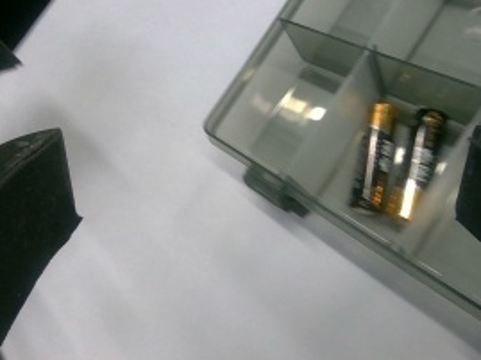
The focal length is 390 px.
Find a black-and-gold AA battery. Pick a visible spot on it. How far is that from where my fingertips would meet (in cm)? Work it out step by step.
Where the fingertips would meet: pixel (265, 178), depth ≈ 11.2 cm
Black-and-gold AA battery: pixel (376, 145), depth ≈ 16.7 cm
Forward = object depth - fingertip depth = 16.7 - 11.2 = 5.5 cm
Right of the fingertips ≈ 5.2 cm
Down from the fingertips ≈ -1.0 cm
Total distance = √(forward² + right² + down²) = √(5.5² + 5.2² + (-1.0)²) = 7.6 cm
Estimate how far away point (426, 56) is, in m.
0.18
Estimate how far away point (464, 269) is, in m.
0.15
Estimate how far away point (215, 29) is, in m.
0.26
